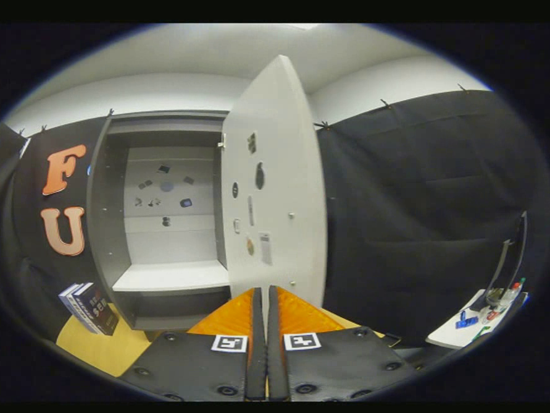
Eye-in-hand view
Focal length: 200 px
Which is nearest the camera out of pixel (339, 243) and pixel (431, 177)? Reply in plain English. -> The nearer to the camera, of pixel (339, 243) and pixel (431, 177), is pixel (431, 177).
Camera distance of pixel (148, 136)? Reply in plain English. -> Pixel (148, 136) is at a depth of 21.7 inches.
Checking: how far is pixel (343, 201) from my camera right now? Reply in plain English. -> The distance from the camera to pixel (343, 201) is 49.7 inches.
Could you estimate how far pixel (101, 220) is from the camera? Reply in plain English. -> The range from the camera to pixel (101, 220) is 16.1 inches.
Distance between pixel (352, 314) and pixel (101, 220) please
Reply in plain English. -> The 3D distance between pixel (352, 314) and pixel (101, 220) comes to 58.7 inches.
If I drew a straight line from pixel (343, 201) to pixel (148, 136), how long would it be? Reply in plain English. -> A string stretched from pixel (343, 201) to pixel (148, 136) would measure 45.1 inches.
From the camera, how far is pixel (352, 314)? Reply in plain English. -> The z-distance from the camera to pixel (352, 314) is 44.5 inches.
Pixel (315, 336) is less than 1.4 inches from camera, true? Reply YES or NO. -> NO
